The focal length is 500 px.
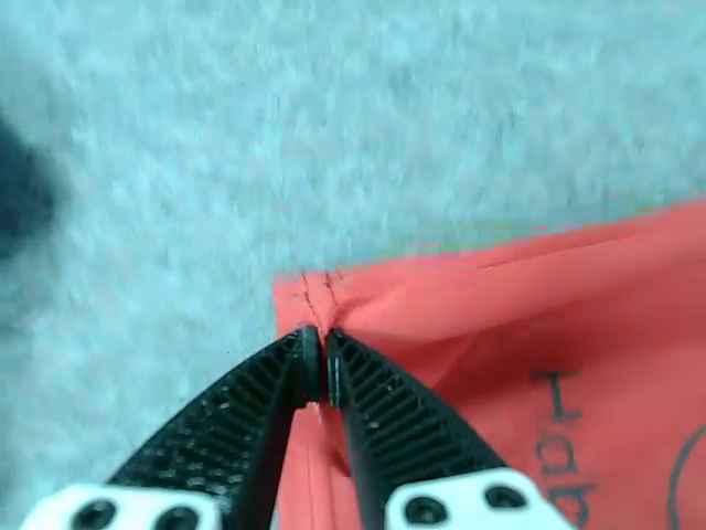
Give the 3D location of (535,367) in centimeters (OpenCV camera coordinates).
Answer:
(6.2, 3.4, 16.0)

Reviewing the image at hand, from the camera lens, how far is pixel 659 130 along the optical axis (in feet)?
0.650

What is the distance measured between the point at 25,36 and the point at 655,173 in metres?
0.276

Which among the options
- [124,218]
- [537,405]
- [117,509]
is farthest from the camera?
[124,218]

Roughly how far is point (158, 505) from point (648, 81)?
9.08 inches

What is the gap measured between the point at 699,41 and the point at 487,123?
0.104 metres

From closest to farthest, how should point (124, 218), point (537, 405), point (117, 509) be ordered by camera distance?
1. point (117, 509)
2. point (537, 405)
3. point (124, 218)

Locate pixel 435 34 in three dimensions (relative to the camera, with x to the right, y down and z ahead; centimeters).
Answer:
(4.2, -9.7, 22.0)

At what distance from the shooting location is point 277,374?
11.4 centimetres

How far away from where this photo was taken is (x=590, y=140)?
19.7cm

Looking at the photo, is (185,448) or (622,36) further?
(622,36)

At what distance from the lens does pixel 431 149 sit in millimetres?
199

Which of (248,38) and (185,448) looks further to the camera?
(248,38)

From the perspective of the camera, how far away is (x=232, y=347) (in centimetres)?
17.4

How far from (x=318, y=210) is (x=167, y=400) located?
0.281 ft

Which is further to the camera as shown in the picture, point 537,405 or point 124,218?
point 124,218

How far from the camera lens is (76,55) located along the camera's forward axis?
0.739 feet

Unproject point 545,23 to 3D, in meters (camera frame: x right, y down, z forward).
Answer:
(0.090, -0.102, 0.219)

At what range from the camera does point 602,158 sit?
19.4cm

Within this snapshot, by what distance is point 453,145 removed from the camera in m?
0.199

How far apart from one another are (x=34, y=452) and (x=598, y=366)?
18.4cm

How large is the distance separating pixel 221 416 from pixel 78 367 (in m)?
0.104

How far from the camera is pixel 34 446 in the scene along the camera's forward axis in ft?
0.543
